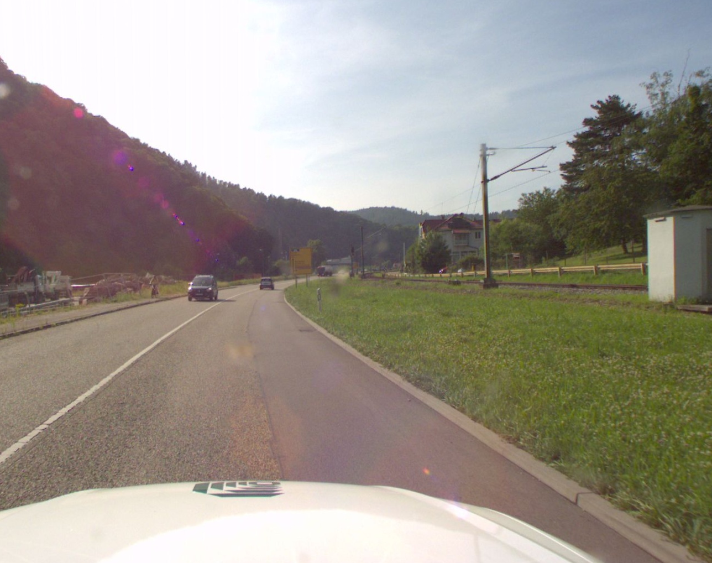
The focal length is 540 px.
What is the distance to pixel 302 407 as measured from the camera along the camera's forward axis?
255 inches

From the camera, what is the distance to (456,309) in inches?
732

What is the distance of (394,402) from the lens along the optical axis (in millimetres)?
6931

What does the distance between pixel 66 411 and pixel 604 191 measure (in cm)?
5933

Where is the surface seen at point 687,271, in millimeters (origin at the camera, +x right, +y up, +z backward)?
(8371, 255, -16735)

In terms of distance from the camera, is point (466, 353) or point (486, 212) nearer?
point (466, 353)

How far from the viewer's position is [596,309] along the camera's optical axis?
17064mm

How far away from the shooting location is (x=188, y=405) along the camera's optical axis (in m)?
6.43

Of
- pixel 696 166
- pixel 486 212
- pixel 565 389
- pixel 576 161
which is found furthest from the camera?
pixel 576 161

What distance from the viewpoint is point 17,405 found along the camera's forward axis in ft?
19.5

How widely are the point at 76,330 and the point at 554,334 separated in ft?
41.9

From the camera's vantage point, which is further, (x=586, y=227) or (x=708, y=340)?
(x=586, y=227)

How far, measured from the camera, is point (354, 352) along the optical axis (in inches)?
432

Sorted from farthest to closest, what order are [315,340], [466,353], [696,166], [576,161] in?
[576,161], [696,166], [315,340], [466,353]

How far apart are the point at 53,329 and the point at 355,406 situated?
42.1ft

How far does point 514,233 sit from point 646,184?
80.5 feet

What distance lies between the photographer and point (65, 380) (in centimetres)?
746

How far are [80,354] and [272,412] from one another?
6143 mm

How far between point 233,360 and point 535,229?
7979cm

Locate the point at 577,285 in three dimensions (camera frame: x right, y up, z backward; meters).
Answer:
(10.59, -0.17, -30.68)

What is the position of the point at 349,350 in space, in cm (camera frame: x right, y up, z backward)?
(-26, -141, -1136)

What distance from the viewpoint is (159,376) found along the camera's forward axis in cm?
826

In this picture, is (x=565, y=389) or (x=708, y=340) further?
(x=708, y=340)
